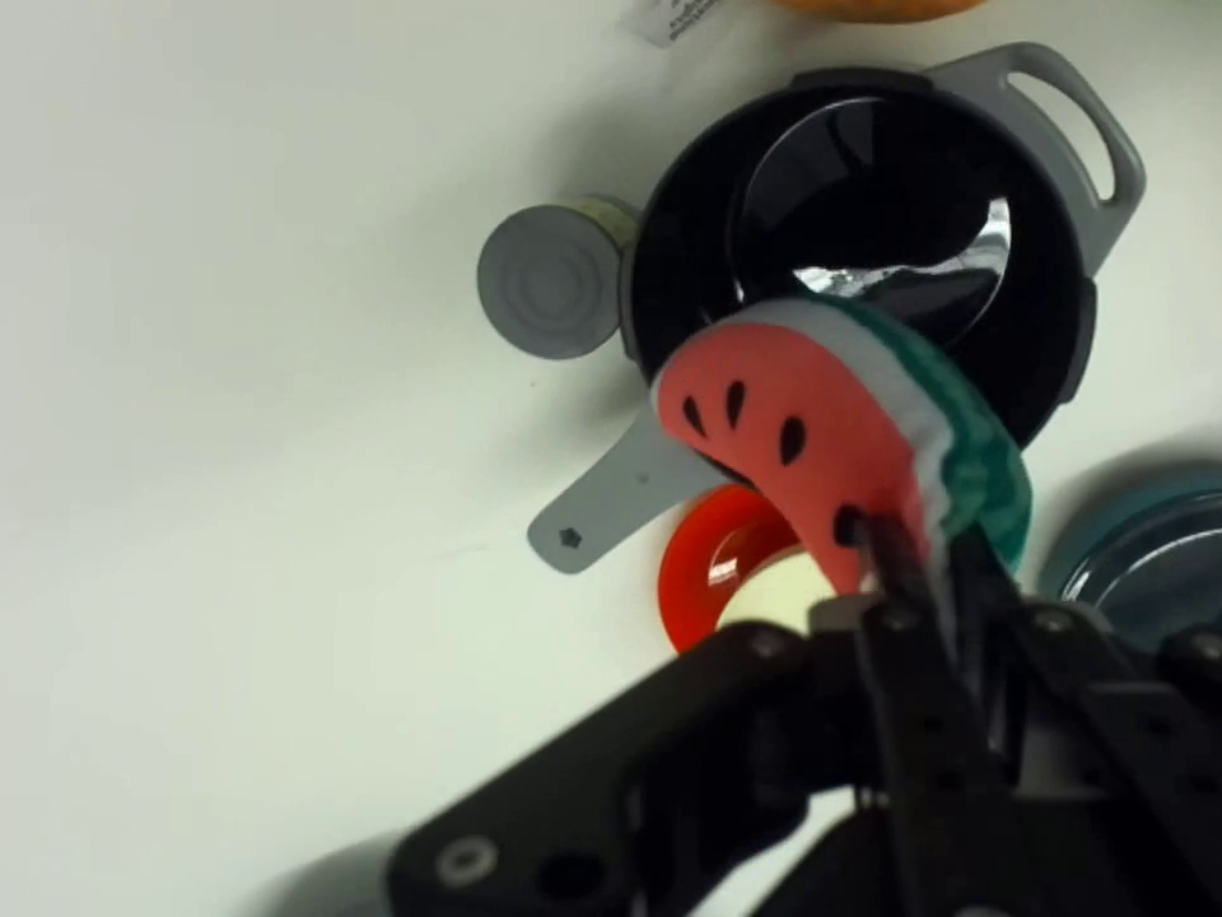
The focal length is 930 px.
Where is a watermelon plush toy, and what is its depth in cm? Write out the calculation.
Position in the image: (807, 390)
Endpoints: (790, 522), (945, 357)
Span in pixels = √((945 − 790)² + (522 − 357)²) = 226 px
True span ≈ 4.3 cm
Distance from the camera = focal length × true span / span in pixels = 930 × 4.3 / 226 = 17.7 cm
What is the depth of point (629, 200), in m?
0.309
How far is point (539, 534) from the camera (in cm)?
27.8
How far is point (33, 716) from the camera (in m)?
0.393
